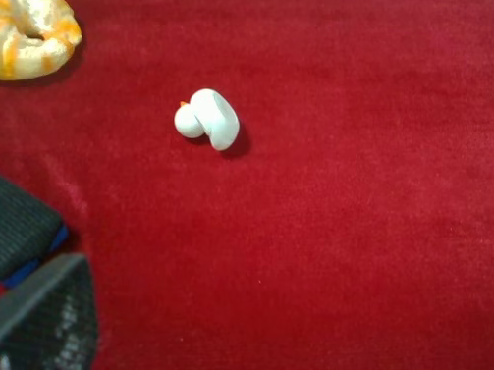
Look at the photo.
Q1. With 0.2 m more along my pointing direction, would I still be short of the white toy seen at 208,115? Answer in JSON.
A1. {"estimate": true}

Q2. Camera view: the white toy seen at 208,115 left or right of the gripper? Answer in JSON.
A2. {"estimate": "left"}

